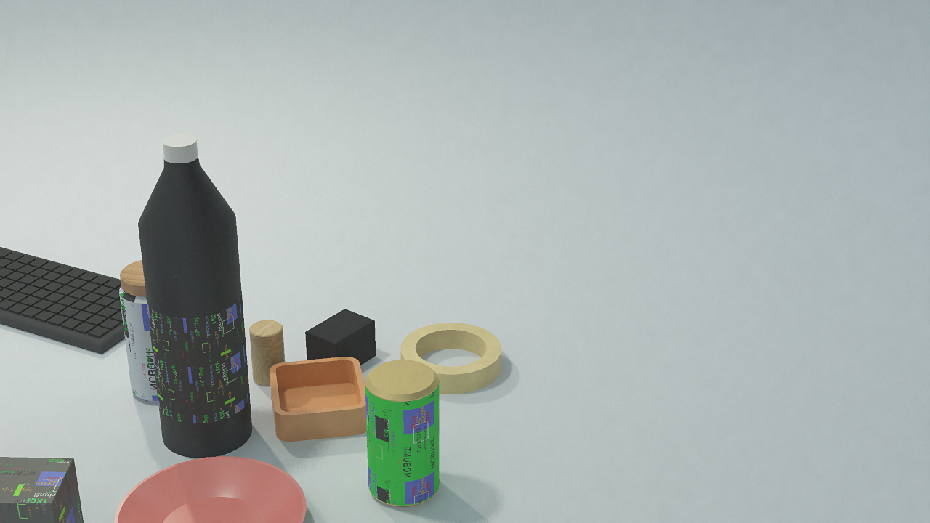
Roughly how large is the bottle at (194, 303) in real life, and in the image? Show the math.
Real size ≈ 31.6 cm
Endpoints: (178, 134), (210, 456)
Size in the image = sqrt((210 - 178)^2 + (456 - 134)^2) = 324 px
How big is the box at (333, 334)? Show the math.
Real size ≈ 7.7 cm
Endpoints: (305, 332), (374, 339)
Size in the image = sqrt((374 - 305)^2 + (339 - 332)^2) = 69 px
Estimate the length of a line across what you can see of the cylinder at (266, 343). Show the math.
Real size ≈ 6.9 cm
Endpoints: (265, 319), (269, 385)
Size in the image = sqrt((269 - 265)^2 + (385 - 319)^2) = 66 px
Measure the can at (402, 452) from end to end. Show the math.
Real size ≈ 13.4 cm
Endpoints: (401, 359), (404, 506)
Size in the image = sqrt((404 - 401)^2 + (506 - 359)^2) = 147 px
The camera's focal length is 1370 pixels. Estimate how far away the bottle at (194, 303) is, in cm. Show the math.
Depth = focal length * real size / size in the image = 1370 * 31.6 / 324 = 133.6 cm
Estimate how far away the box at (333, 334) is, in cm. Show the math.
Depth = focal length * real size / size in the image = 1370 * 7.7 / 69 = 152.9 cm
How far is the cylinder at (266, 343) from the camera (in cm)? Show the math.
Depth = focal length * real size / size in the image = 1370 * 6.9 / 66 = 143.2 cm
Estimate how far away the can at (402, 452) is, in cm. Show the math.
Depth = focal length * real size / size in the image = 1370 * 13.4 / 147 = 124.9 cm
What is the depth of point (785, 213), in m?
1.819
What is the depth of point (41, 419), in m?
1.378
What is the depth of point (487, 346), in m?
1.462
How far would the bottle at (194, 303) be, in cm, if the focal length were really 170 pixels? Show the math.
Depth = focal length * real size / size in the image = 170 * 31.6 / 324 = 16.6 cm
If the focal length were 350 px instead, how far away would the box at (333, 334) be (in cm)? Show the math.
Depth = focal length * real size / size in the image = 350 * 7.7 / 69 = 39.1 cm
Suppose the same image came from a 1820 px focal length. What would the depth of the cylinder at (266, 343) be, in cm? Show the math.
Depth = focal length * real size / size in the image = 1820 * 6.9 / 66 = 190.3 cm
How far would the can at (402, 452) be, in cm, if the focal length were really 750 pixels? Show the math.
Depth = focal length * real size / size in the image = 750 * 13.4 / 147 = 68.4 cm
